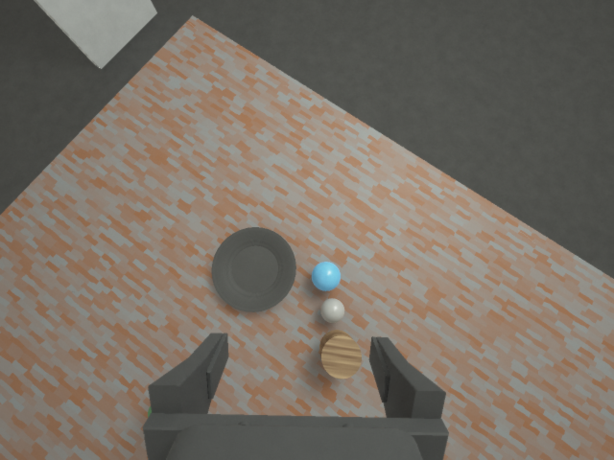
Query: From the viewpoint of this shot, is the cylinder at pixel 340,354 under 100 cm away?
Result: Yes
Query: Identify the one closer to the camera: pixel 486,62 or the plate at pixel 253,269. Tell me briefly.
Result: The plate at pixel 253,269 is closer to the camera.
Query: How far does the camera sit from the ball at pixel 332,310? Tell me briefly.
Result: Its depth is about 43.9 cm.
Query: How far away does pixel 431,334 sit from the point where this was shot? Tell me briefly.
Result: The depth is 47.0 cm.
